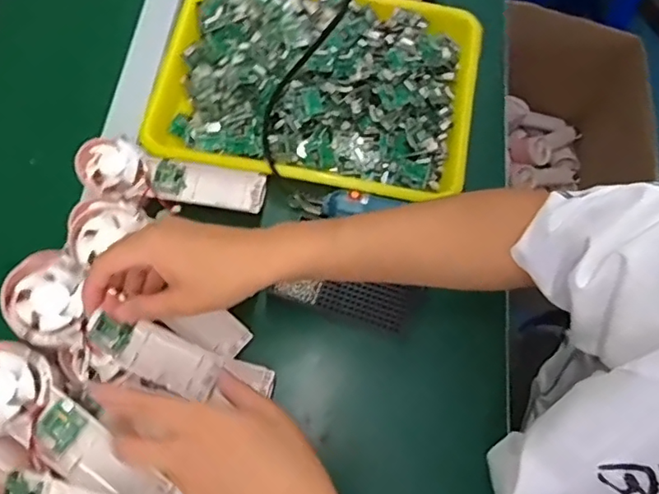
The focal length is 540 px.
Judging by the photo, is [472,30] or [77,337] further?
[472,30]

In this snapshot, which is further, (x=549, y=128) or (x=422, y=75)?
(x=549, y=128)

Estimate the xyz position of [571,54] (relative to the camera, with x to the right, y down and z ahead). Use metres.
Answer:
(0.472, -0.376, 1.044)

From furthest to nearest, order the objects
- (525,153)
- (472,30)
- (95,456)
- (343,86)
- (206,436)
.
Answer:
1. (525,153)
2. (472,30)
3. (343,86)
4. (95,456)
5. (206,436)

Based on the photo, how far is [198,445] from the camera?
1.091ft

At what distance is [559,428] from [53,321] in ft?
1.201

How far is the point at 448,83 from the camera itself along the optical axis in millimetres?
593

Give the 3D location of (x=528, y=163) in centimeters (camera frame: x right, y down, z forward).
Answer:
(44.3, -18.7, 119.1)

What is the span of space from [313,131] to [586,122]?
2.748 feet

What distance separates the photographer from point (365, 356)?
55.2 centimetres

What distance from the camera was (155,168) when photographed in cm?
53.9

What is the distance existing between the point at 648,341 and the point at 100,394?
1.135 ft

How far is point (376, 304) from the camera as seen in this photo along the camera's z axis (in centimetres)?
51.2

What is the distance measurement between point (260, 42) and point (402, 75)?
0.483ft

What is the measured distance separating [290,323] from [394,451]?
0.161 meters

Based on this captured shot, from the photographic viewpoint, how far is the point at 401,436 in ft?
1.733

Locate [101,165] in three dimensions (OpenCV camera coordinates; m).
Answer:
(-0.219, -0.078, 0.520)

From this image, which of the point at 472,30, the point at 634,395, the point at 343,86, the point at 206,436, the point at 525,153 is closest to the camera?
the point at 634,395

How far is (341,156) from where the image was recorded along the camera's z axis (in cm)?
57.3

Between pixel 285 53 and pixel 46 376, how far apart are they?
0.368m

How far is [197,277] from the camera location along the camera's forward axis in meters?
0.390

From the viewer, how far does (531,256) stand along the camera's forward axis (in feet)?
1.286

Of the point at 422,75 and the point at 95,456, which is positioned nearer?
the point at 95,456
